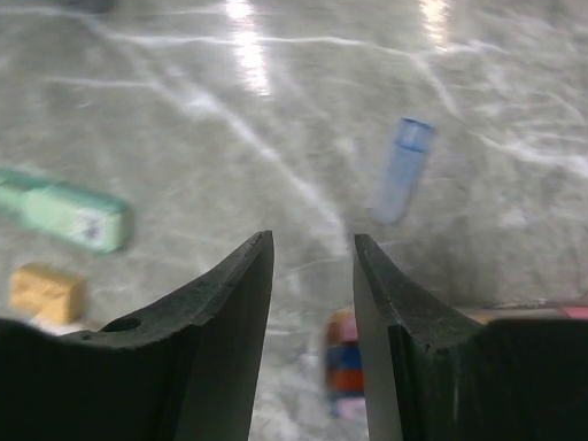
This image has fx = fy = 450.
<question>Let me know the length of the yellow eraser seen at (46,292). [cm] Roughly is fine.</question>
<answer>4 cm</answer>
